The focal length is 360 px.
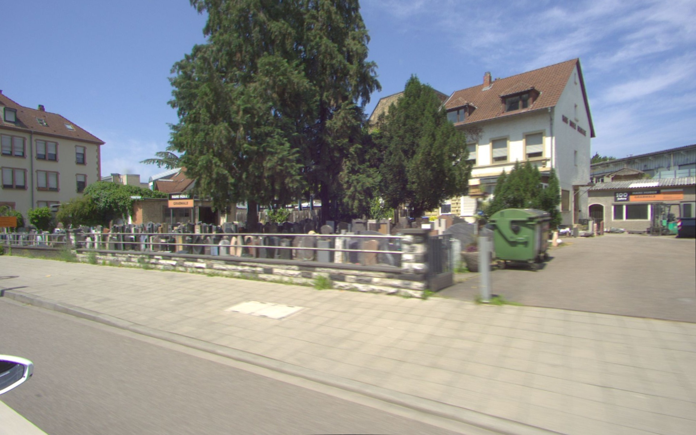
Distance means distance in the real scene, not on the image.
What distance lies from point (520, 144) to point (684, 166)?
20422mm

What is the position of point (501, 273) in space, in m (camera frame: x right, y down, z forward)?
(3.59, 1.12, 8.33)

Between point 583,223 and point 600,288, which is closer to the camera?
point 600,288

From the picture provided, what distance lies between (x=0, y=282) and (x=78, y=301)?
4.19m

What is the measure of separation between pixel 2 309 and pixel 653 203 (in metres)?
36.2

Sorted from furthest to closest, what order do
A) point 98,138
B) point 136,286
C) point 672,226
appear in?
1. point 98,138
2. point 672,226
3. point 136,286

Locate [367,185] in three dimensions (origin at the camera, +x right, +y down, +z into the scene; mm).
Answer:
(923, -1813, 17196)

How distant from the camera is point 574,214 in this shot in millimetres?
27014

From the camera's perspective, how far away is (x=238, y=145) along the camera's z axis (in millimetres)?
12310

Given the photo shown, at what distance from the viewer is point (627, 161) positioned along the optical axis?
123 ft

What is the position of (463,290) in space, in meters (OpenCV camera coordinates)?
(2.18, 1.20, 6.74)

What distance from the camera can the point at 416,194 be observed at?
60.8 feet

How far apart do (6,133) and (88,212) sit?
1683 centimetres

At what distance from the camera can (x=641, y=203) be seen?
27.6 meters

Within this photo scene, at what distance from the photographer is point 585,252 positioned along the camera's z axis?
489 inches

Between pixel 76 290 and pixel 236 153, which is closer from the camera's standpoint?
pixel 76 290

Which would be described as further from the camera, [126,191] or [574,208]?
[126,191]

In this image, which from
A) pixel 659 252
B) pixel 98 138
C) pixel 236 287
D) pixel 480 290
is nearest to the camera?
pixel 480 290

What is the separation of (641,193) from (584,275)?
26517 mm

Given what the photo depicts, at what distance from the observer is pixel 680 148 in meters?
31.9

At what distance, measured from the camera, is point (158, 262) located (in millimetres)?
10274

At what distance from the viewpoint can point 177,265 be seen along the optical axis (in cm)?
982

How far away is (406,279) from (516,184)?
11.4m
